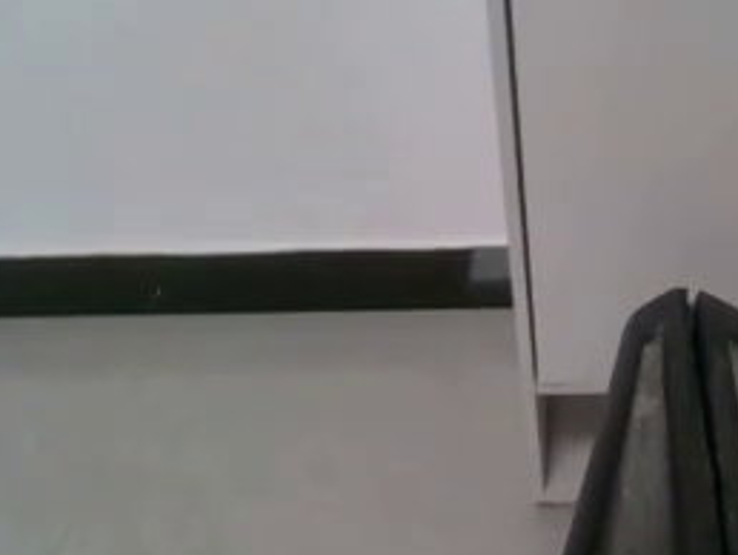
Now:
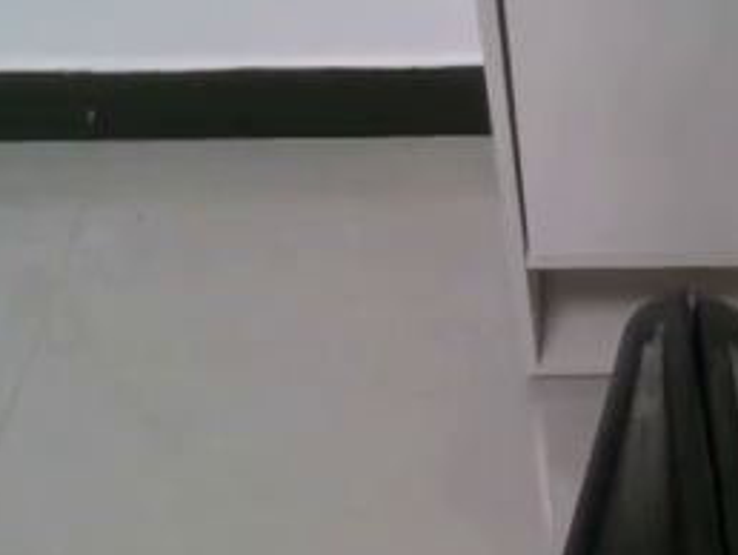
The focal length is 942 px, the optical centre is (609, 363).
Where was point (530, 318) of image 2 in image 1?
[537, 446]
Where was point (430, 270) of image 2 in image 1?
[448, 418]
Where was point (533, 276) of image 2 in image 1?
[541, 403]
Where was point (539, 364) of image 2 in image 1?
[544, 491]
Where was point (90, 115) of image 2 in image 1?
[156, 293]
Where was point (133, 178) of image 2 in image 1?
[188, 346]
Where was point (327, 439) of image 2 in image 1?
out of view
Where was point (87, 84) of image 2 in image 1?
[157, 266]
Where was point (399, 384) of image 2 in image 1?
[418, 514]
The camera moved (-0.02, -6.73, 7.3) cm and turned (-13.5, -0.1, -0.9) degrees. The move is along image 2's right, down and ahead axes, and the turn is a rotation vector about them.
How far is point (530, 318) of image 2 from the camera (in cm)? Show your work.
Match in image 1: (537, 446)
Lens distortion: small
Corrected for the turn = (537, 446) rotated by (13.5, 0.1, 0.9) degrees = (539, 222)
Disparity in y = 222 − 318 = -96 px
Pixels from centre = 222 − 363 = -141 px
Depth = (focal length × move down − pixels from centre × move ahead) / disparity = (942 × (-6.73) − (-141) × 7.3) / (-96) = (-6339.66 − (-1029.3)) / (-96) = -5310.36 / (-96) = 55.3 cm
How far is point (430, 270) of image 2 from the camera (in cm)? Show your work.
Match in image 1: (448, 418)
Lens distortion: small
Corrected for the turn = (448, 418) rotated by (13.5, 0.1, 0.9) degrees = (448, 192)
Disparity in y = 192 − 270 = -78 px
Pixels from centre = 192 − 363 = -171 px
Depth = (focal length × move down − pixels from centre × move ahead) / disparity = (942 × (-6.73) − (-171) × 7.3) / (-78) = (-6339.66 − (-1248.3)) / (-78) = -5091.36 / (-78) = 65.3 cm
